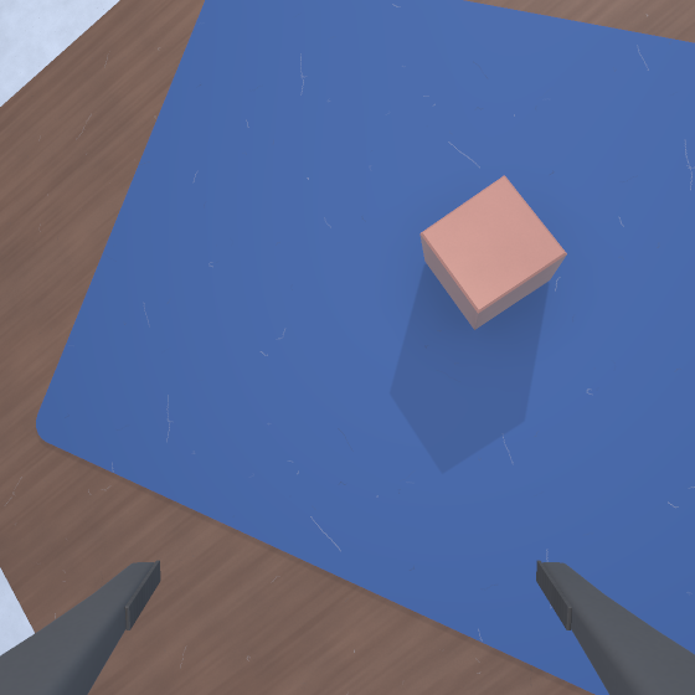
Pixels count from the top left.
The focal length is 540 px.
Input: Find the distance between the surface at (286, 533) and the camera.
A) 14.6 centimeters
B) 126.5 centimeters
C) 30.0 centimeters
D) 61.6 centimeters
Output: C)
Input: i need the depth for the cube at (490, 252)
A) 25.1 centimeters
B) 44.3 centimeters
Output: A)
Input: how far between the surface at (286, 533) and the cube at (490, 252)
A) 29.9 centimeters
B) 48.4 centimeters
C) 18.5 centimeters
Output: C)
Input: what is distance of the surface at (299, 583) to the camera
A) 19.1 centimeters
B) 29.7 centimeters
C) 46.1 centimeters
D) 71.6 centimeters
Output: B)
